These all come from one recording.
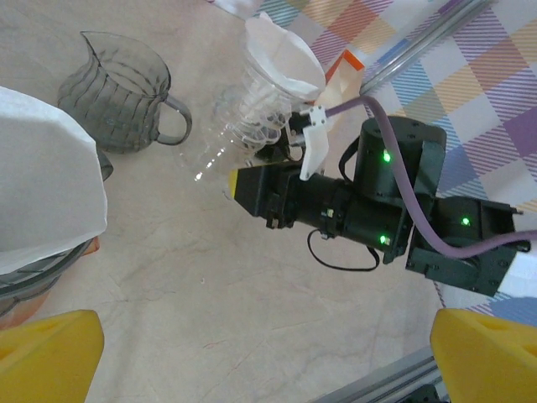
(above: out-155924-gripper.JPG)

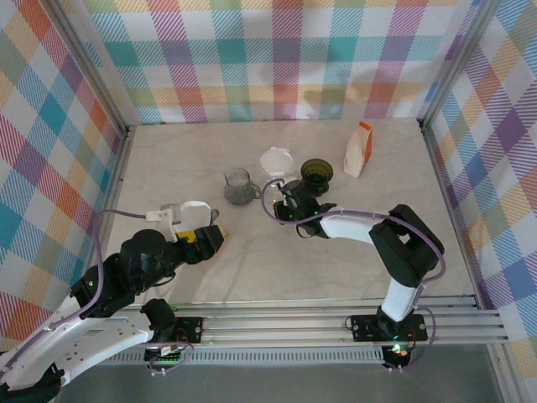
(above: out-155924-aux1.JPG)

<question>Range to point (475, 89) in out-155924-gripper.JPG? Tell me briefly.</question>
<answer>763 mm, roughly.</answer>
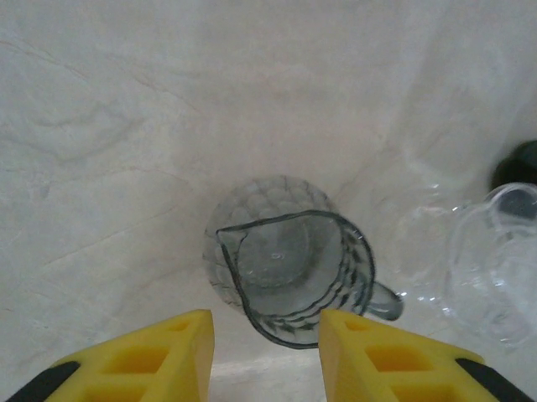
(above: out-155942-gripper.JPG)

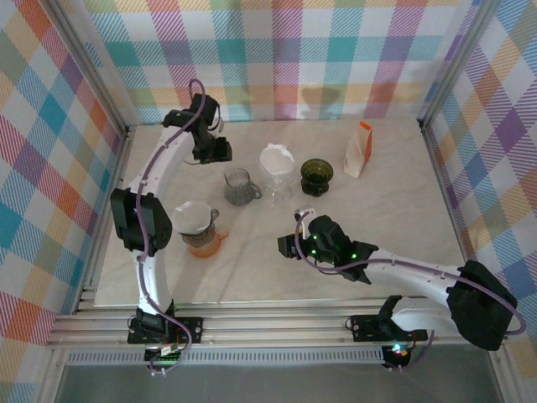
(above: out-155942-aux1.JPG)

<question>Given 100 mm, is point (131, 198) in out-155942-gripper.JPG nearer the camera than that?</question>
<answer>No.</answer>
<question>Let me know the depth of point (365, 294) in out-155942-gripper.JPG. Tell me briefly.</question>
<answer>It's about 185 mm away.</answer>
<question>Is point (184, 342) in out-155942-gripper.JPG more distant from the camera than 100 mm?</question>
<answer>No.</answer>
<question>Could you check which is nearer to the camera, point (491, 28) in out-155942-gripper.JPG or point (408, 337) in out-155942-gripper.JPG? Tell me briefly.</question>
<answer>The nearer one is point (408, 337) in out-155942-gripper.JPG.</answer>
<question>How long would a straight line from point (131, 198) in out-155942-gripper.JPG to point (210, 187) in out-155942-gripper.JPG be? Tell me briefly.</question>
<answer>Somewhere around 58 mm.</answer>
